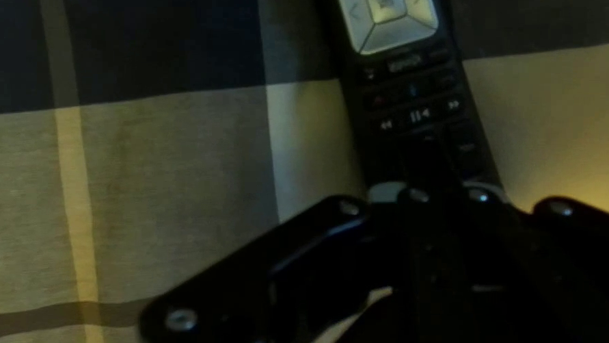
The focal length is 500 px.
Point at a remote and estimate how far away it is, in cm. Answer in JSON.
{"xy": [417, 129], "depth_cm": 19.1}
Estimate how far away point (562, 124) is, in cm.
21.0
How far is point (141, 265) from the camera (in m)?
0.193
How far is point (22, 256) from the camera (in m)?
0.186
